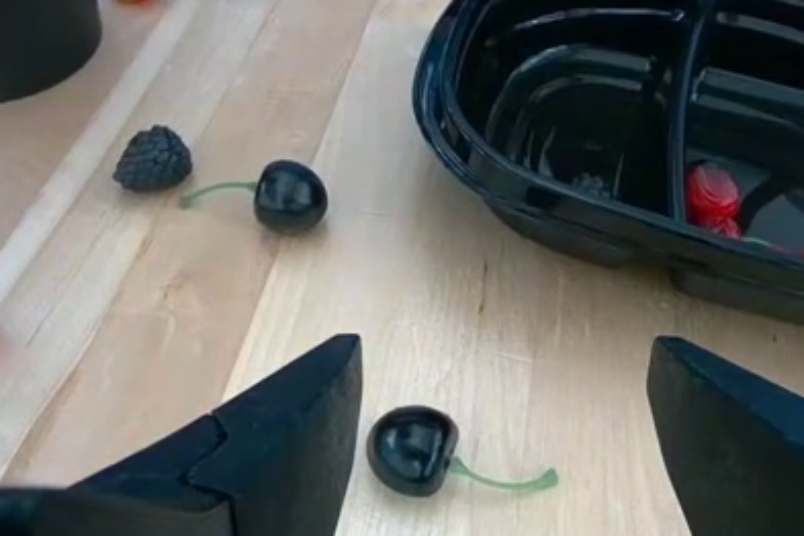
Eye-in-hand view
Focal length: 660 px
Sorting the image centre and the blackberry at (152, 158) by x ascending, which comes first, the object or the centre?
the object
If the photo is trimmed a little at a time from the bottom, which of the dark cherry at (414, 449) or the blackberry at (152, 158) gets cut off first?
the dark cherry
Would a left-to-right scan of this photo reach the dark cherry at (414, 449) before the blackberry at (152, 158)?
no
